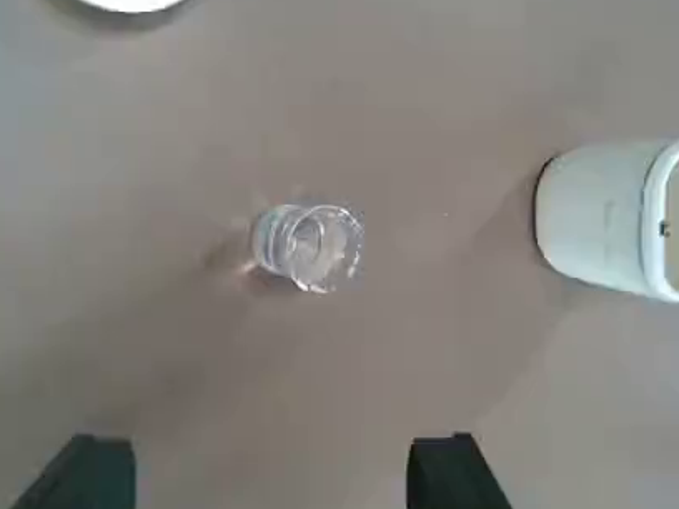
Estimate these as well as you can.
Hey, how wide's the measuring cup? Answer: roughly 6.3 centimetres
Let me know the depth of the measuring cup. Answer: roughly 50.2 centimetres
